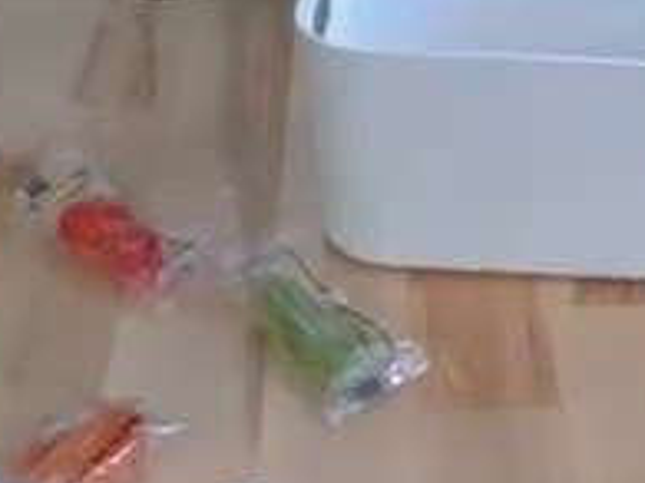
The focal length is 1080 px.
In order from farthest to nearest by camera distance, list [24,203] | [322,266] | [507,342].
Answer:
[24,203], [322,266], [507,342]

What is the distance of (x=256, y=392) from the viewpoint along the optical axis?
0.31 m

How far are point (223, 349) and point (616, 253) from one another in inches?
5.08

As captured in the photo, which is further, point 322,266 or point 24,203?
point 24,203

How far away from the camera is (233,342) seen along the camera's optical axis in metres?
0.33

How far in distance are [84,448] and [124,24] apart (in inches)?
11.10

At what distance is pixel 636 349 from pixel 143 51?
27.0 cm

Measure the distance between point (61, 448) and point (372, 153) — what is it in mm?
125

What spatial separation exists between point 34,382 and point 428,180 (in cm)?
13.2

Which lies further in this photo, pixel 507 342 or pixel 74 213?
pixel 74 213

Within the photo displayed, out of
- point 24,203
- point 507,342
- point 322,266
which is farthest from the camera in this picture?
point 24,203

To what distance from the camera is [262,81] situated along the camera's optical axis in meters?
0.47

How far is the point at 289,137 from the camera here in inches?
17.12

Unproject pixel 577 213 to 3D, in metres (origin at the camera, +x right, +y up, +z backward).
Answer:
(0.080, 0.009, -0.336)

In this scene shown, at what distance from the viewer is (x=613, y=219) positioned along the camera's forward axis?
33.6 cm

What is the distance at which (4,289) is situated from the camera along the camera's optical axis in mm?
357

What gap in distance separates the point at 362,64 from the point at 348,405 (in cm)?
9.6

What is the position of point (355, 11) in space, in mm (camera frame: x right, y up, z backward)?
(14, 86, -424)

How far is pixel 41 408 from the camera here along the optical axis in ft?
1.02

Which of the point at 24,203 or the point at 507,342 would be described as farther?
the point at 24,203

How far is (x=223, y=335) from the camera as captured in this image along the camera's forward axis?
13.21 inches

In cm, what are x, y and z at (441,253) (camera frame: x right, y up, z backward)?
(4.0, -0.4, -35.4)

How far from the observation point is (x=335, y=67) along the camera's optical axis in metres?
0.32
